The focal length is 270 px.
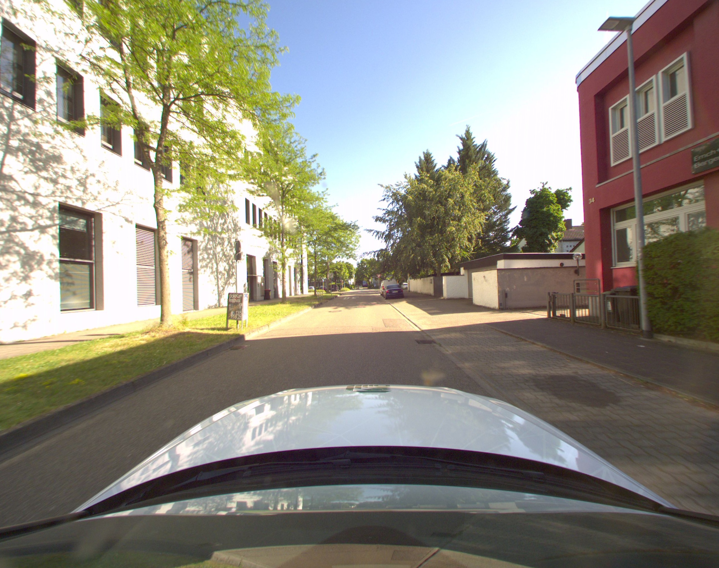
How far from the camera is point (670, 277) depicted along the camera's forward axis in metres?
5.39

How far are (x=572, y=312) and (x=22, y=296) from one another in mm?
16664

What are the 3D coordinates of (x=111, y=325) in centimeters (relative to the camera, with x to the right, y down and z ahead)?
(-982, 165, 1045)

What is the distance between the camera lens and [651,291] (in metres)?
5.79

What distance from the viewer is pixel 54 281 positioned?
8980 mm

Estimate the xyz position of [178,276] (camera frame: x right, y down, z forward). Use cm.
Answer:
(-1033, -34, 1492)

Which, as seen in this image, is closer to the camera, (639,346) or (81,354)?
(639,346)

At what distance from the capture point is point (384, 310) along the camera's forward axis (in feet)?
50.4

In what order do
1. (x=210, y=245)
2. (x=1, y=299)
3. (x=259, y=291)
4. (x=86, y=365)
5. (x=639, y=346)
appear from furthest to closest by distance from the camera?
(x=259, y=291)
(x=210, y=245)
(x=1, y=299)
(x=639, y=346)
(x=86, y=365)

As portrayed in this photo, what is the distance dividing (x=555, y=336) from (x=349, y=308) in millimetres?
11604

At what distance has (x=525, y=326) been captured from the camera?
8178 millimetres

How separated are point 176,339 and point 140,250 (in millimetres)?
8485

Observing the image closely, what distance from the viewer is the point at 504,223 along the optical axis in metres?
26.0

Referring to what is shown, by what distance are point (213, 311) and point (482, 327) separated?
14.0 meters

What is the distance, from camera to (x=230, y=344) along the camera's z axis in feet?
24.2

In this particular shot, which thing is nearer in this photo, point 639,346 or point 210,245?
point 639,346

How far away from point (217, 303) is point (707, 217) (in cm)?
2232

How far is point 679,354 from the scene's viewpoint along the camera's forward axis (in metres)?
4.69

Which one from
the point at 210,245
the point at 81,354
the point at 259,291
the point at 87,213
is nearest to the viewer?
the point at 81,354

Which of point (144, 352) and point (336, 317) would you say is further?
point (336, 317)

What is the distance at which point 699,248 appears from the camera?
16.1 ft

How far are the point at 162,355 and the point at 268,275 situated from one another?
24.2m

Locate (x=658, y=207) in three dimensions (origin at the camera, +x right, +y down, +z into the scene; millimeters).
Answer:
(9971, -2493, 9124)
